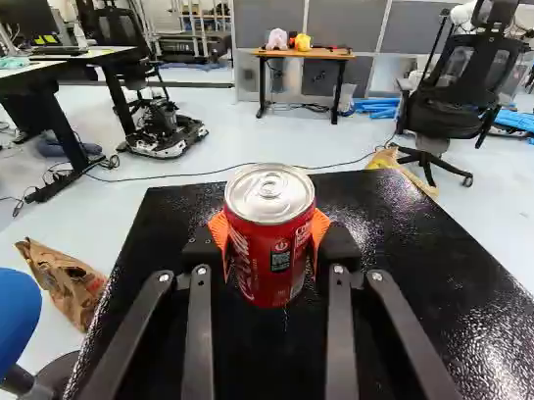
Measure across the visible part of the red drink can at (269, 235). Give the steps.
Physical size ≈ 4.8 cm
Endpoints: (229, 235), (310, 235)
Apparent size = 310 − 229 = 81 px
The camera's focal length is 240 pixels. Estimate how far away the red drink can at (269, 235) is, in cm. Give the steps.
Distance = focal length × physical size / apparent size = 240 × 4.8 / 81 = 14.2 cm
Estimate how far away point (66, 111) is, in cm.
291.7
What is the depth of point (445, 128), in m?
1.560
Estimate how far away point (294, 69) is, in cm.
283.7
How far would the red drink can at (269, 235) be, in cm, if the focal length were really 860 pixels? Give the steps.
Distance = focal length × physical size / apparent size = 860 × 4.8 / 81 = 51.0 cm
